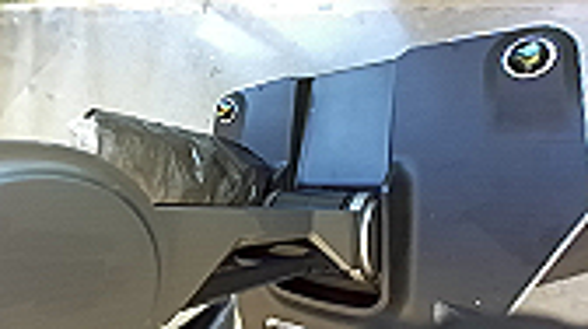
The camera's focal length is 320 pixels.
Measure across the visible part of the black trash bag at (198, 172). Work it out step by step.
True size ≈ 24.3 cm
Edges: (99, 149), (263, 187)
Size in the image = √((263 - 99)² + (187 - 149)²) = 168 px
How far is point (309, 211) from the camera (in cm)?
33.6
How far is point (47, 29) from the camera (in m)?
2.021
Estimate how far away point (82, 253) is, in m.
0.152
